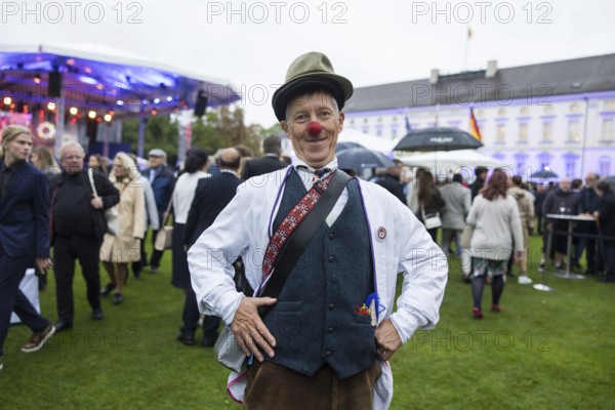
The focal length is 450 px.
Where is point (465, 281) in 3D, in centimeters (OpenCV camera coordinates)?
(270, 130, 777)

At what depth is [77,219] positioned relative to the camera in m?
4.63

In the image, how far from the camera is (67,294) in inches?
183

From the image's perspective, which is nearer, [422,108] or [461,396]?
[461,396]

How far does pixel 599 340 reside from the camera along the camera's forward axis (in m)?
4.97

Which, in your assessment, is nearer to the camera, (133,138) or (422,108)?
(133,138)

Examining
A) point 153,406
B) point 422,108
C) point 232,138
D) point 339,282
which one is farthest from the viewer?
point 422,108

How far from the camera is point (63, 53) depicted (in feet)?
29.1

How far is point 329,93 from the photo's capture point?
68.6 inches

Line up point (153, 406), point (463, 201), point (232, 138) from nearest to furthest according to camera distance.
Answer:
point (153, 406)
point (463, 201)
point (232, 138)

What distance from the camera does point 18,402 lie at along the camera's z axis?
10.6 ft

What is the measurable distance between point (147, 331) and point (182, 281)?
26.1 inches

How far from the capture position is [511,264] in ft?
29.0

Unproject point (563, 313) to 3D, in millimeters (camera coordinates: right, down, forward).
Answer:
(3424, 1448, 6090)

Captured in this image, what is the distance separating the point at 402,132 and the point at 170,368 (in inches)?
2149

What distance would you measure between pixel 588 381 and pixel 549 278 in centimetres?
501

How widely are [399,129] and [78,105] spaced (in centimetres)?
4454

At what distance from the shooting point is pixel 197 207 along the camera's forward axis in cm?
436

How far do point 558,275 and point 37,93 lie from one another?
15424 mm

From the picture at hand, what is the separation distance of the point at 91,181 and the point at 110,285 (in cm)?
184

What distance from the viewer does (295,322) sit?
1.54 metres

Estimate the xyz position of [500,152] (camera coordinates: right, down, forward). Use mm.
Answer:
(21304, -5821, 50156)
